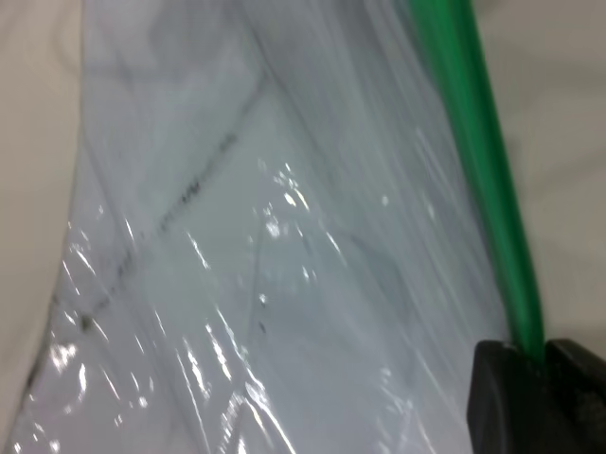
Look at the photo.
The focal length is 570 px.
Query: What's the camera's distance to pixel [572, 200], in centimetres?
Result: 19.3 cm
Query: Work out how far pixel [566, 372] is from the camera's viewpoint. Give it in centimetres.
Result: 11.0 cm
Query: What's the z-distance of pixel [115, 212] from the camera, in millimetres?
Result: 261 mm
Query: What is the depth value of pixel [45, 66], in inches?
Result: 11.6 in
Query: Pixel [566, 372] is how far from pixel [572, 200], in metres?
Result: 0.100 m
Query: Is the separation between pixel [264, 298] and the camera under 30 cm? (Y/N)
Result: Y
